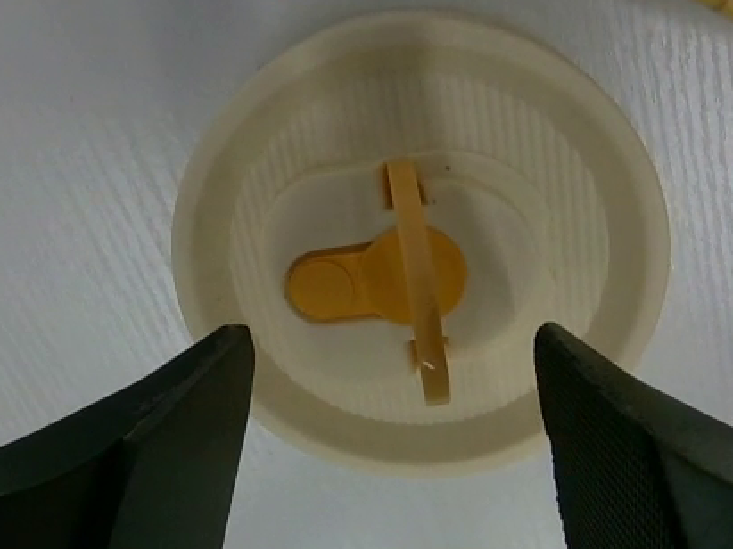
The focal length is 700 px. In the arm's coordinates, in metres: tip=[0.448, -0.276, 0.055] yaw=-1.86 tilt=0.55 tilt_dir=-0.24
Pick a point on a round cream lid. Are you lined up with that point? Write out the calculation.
Round cream lid: at (539, 202)
Going straight down, the gripper lands at: (390, 313)
Offset right in the picture: about 0.034 m
Offset up in the picture: about 0.026 m
Picture right, in the arm's axes = (cos(yaw), sin(yaw)) = (cos(-1.86), sin(-1.86)) = (-0.285, -0.958)
Picture up, in the arm's axes = (-sin(yaw), cos(yaw)) = (0.958, -0.285)
Move = offset right * picture right + offset up * picture up = 0.034 * (-0.285, -0.958) + 0.026 * (0.958, -0.285) = (0.015, -0.040) m
New position = tip + move = (0.448, -0.276) + (0.015, -0.040) = (0.463, -0.316) m
Distance to move = sqrt(0.015^2 + (-0.040)^2) = 0.043 m
Lined up (within 0.02 m)? 0.043 >= 0.02, so no
